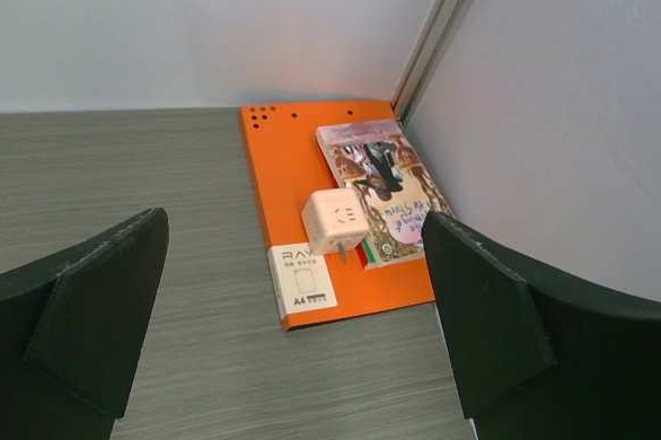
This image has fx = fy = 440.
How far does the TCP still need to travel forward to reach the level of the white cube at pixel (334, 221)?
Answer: 18.3 centimetres
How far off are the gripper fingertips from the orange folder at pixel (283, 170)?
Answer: 42.7 centimetres
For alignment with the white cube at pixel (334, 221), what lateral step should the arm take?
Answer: 3.8 centimetres to the right
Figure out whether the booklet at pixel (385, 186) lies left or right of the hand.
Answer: right
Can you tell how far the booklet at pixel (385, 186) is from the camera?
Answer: 56.1 centimetres
